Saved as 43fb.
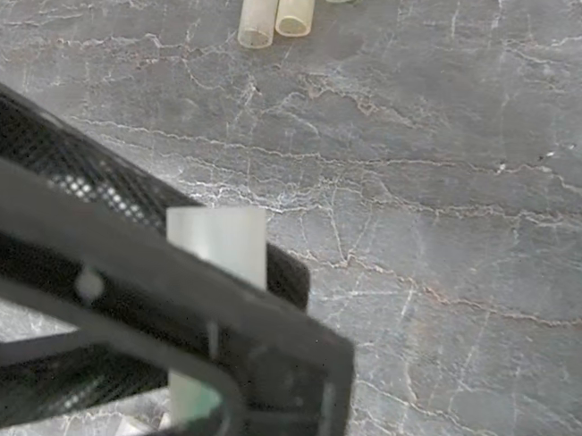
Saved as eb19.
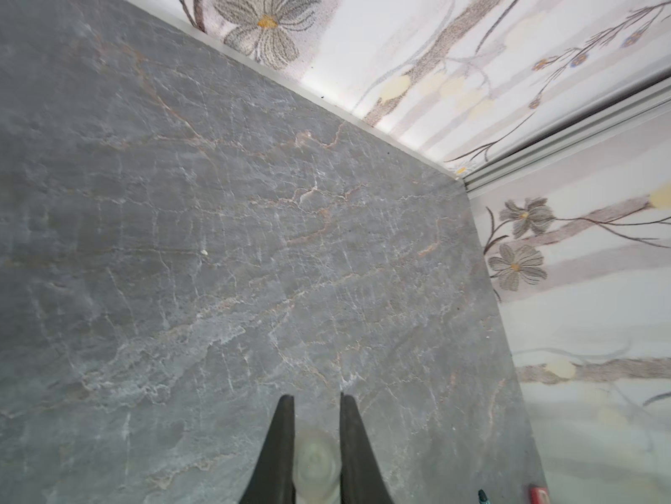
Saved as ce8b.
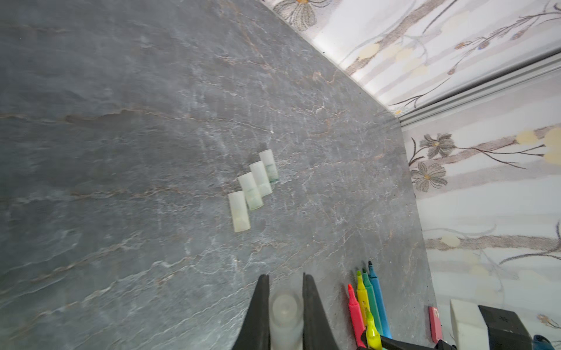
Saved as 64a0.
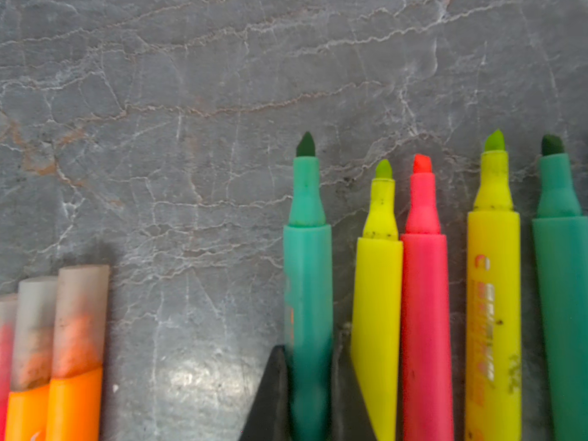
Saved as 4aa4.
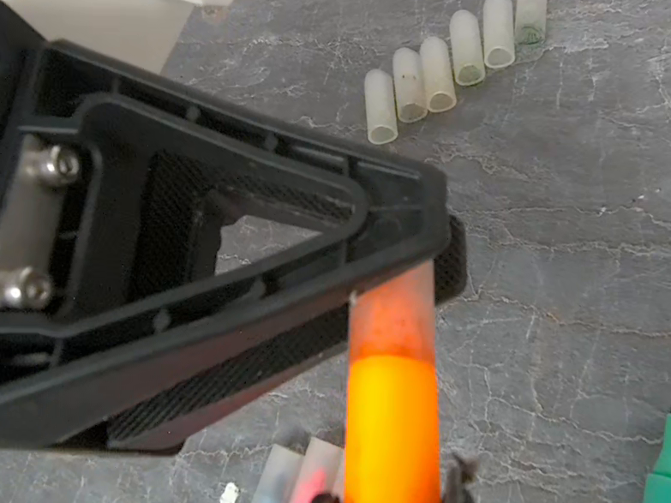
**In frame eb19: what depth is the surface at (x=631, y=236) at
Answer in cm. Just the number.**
53.7

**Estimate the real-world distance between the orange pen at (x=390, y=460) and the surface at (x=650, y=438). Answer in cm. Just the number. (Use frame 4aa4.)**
15.3

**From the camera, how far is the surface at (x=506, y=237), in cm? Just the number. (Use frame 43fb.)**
21.8

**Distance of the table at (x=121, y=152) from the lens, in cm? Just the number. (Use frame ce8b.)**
14.5

